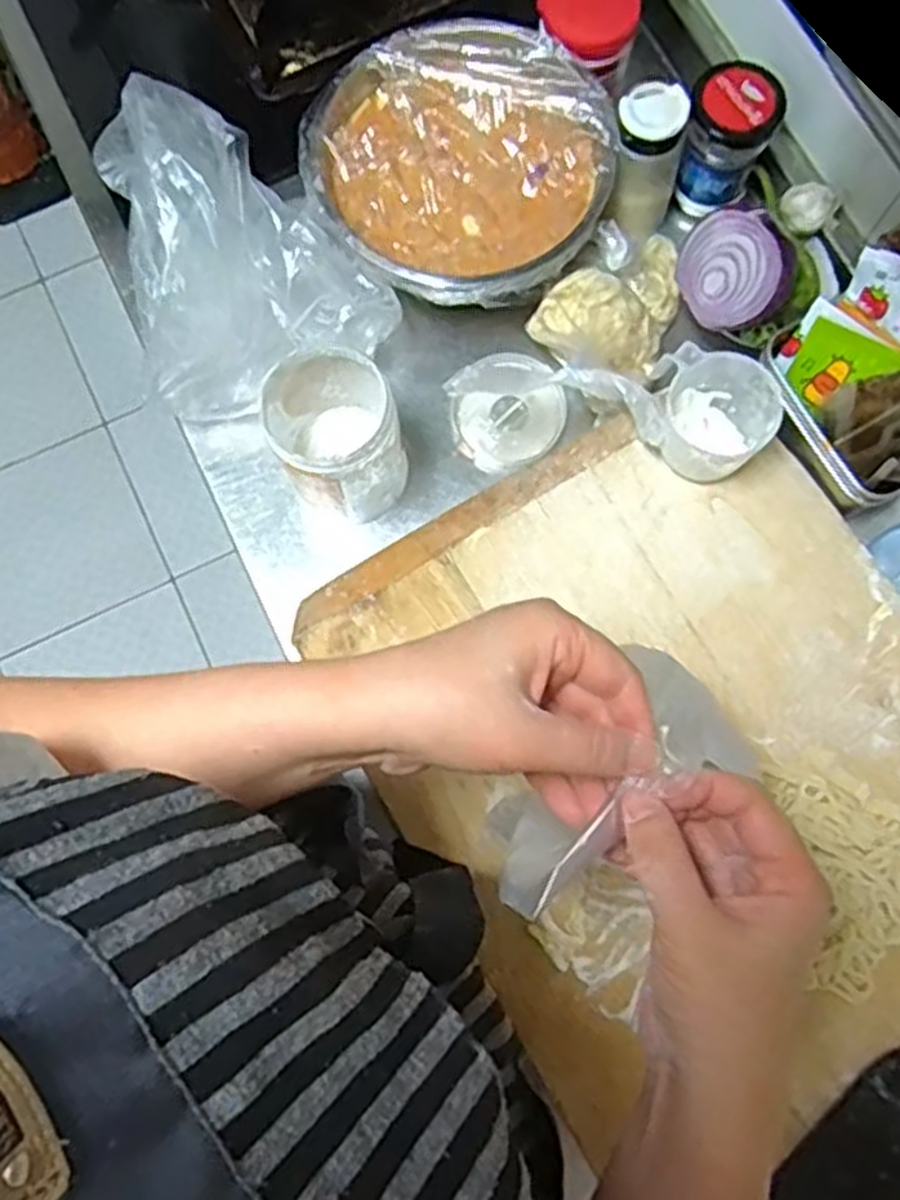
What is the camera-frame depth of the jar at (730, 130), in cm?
64.9
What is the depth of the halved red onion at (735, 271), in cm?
60.3
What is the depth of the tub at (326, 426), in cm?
59.4
